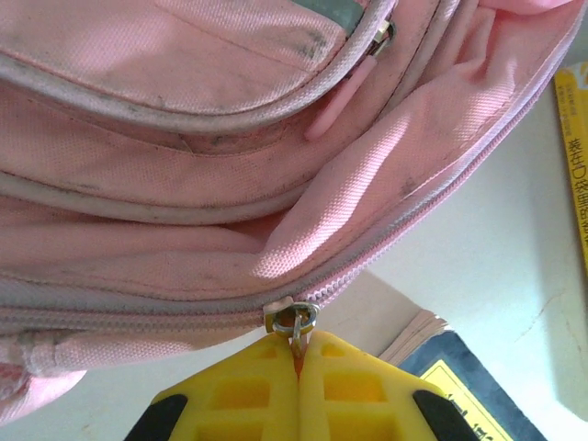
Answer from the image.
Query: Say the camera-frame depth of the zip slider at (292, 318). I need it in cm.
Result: 9.4 centimetres
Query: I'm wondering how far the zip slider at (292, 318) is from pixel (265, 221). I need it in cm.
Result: 4.0 centimetres
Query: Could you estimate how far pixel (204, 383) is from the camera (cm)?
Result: 6.8 centimetres
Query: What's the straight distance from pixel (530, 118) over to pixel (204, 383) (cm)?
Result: 20.9 centimetres
